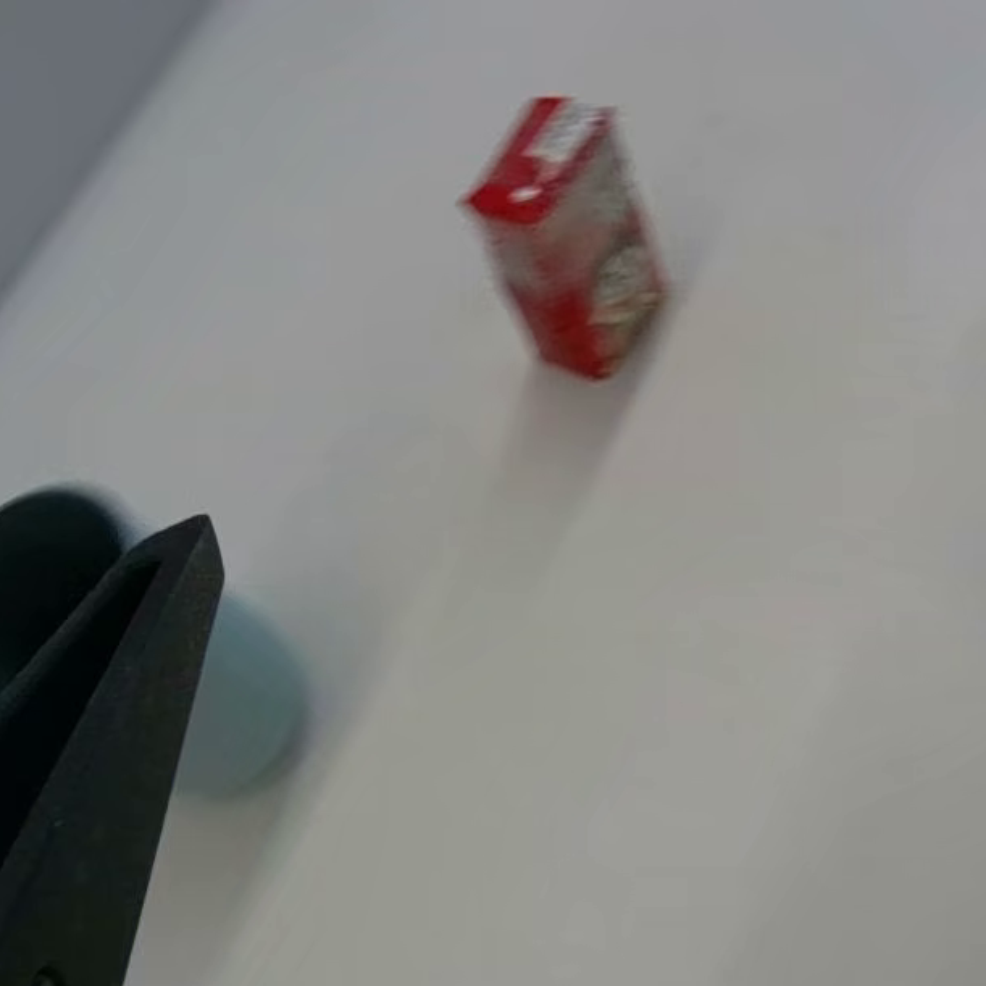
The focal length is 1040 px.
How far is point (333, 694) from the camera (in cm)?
36.1
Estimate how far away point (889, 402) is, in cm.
34.2
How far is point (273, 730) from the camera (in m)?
0.34
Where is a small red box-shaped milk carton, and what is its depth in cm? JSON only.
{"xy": [551, 199], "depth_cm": 30.9}
